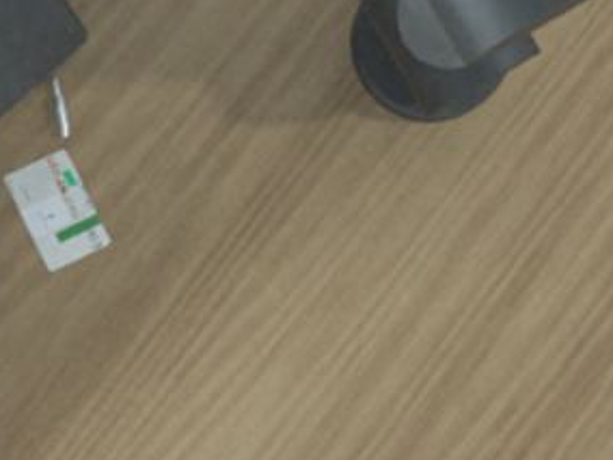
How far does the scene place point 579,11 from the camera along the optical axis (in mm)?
1192

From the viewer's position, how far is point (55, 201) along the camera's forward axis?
116.8 centimetres

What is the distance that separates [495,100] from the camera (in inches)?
46.74

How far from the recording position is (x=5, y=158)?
3.831ft

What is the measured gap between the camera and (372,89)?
45.30 inches
